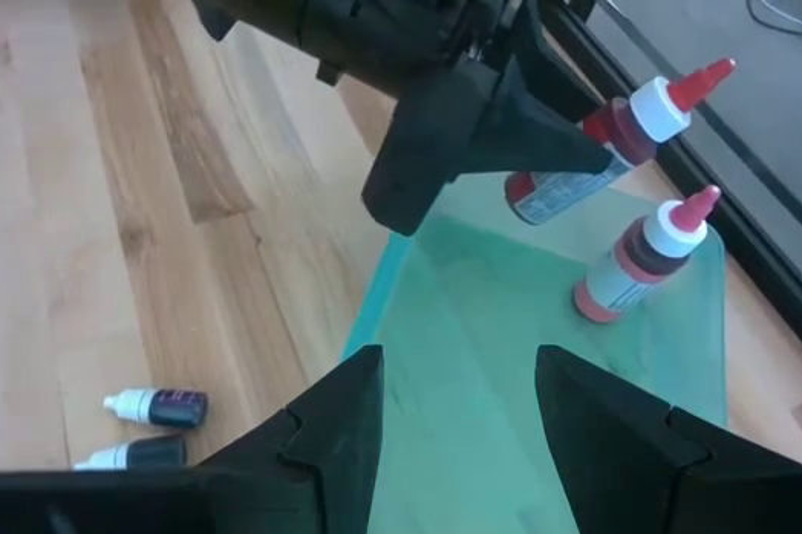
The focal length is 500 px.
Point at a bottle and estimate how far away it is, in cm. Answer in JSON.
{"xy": [634, 123], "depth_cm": 22.8}
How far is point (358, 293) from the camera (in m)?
0.313
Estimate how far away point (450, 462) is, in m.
0.272
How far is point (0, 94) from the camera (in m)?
0.345
